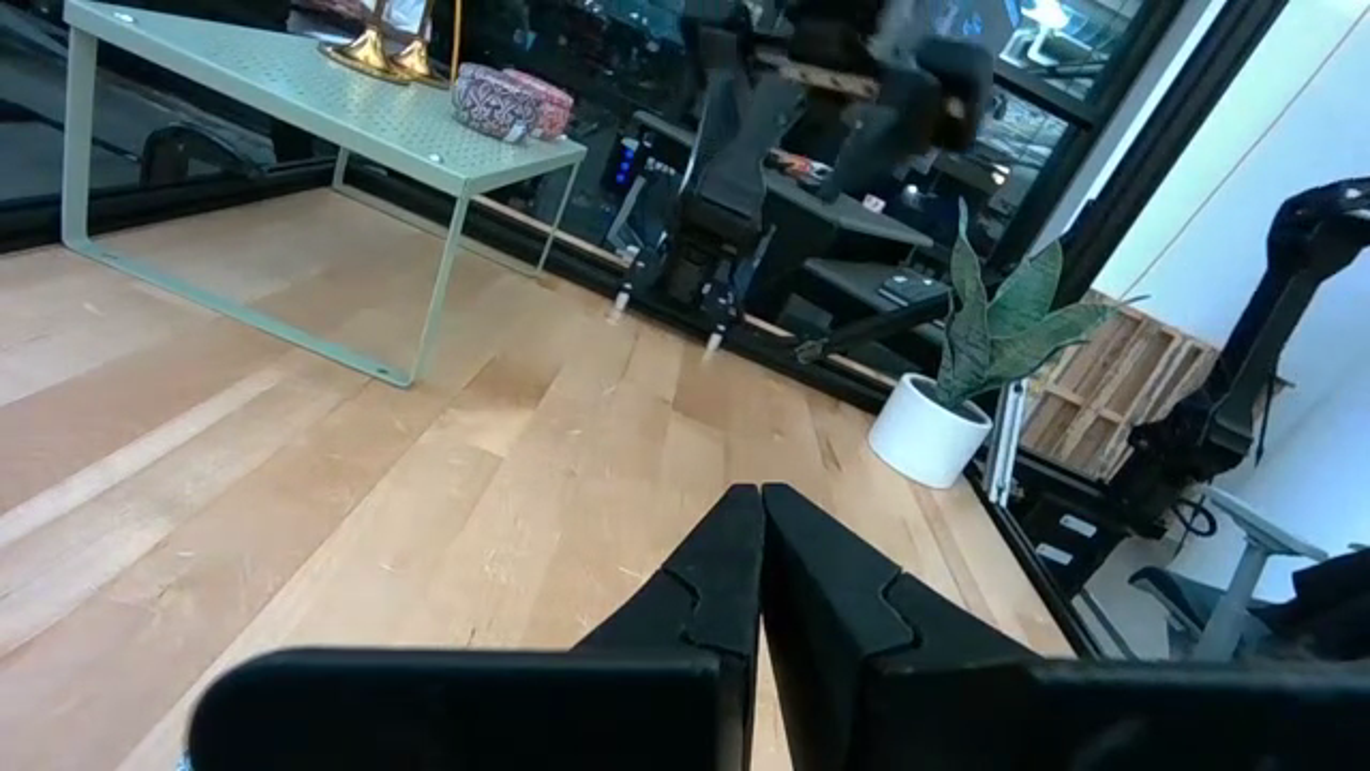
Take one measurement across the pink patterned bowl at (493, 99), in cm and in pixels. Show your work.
Real span: about 5.9 cm
Edge pixels: (454, 87), (535, 120)
Span in the image = sqrt((535 - 454)^2 + (120 - 87)^2) = 87 px
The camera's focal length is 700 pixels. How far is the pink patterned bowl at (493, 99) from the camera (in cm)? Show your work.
Depth = focal length * real span / span in the image = 700 * 5.9 / 87 = 47.5 cm
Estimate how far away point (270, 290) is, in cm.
45.7
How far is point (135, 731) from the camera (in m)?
0.20
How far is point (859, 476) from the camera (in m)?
0.61
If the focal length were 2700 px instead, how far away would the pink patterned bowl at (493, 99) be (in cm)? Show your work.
Depth = focal length * real span / span in the image = 2700 * 5.9 / 87 = 183.1 cm
